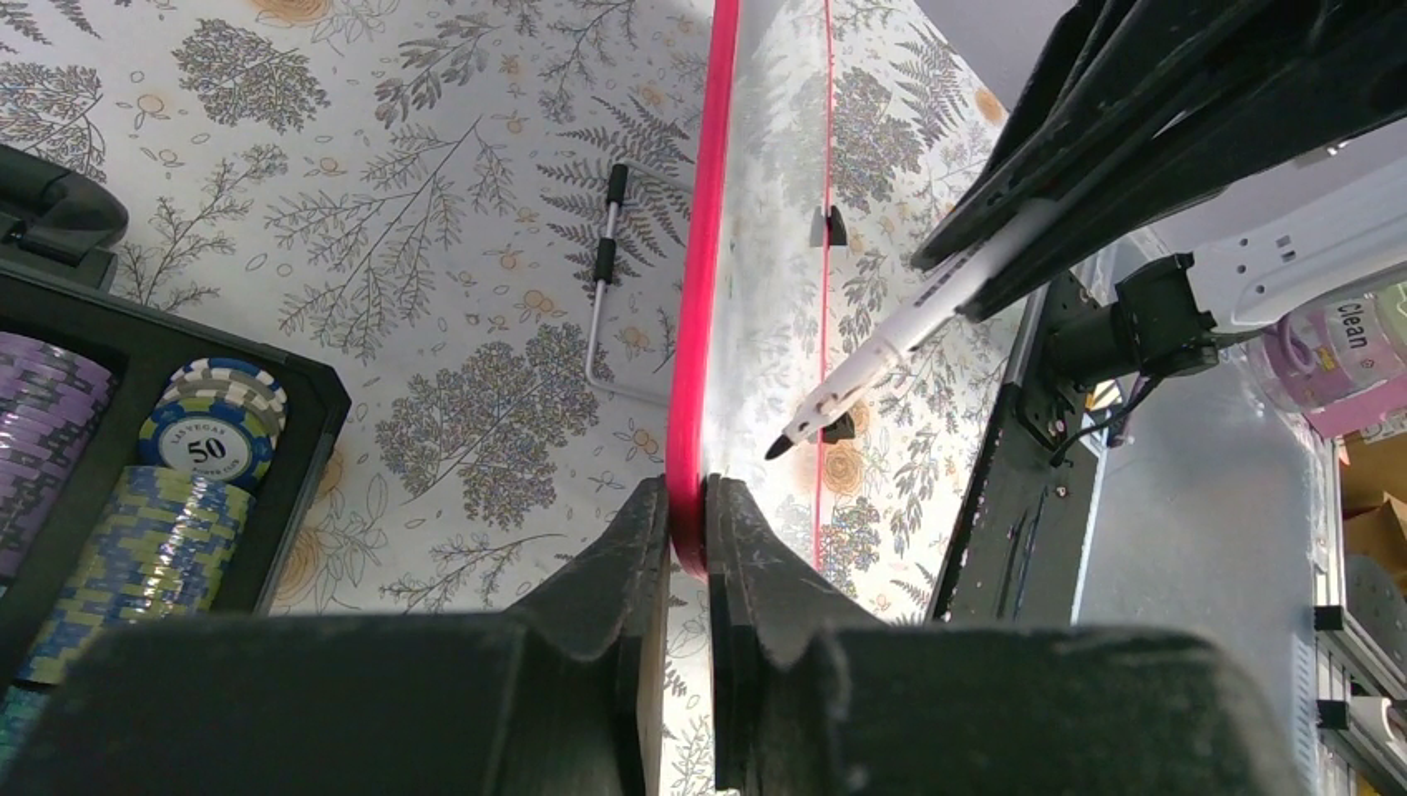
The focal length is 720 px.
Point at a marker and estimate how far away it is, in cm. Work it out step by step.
Position in the image: (964, 272)
Edges: (780, 455), (1041, 199)
Size in the image = √((1041 − 780)² + (455 − 199)²) = 366 px
Physical size ≈ 7.7 cm
Distance from the camera = focal length × physical size / size in the image = 720 × 7.7 / 366 = 15.1 cm
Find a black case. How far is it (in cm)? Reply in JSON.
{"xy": [133, 339], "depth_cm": 24.5}
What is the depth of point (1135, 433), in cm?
68.7
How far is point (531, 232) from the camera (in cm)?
39.9
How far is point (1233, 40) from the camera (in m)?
0.128
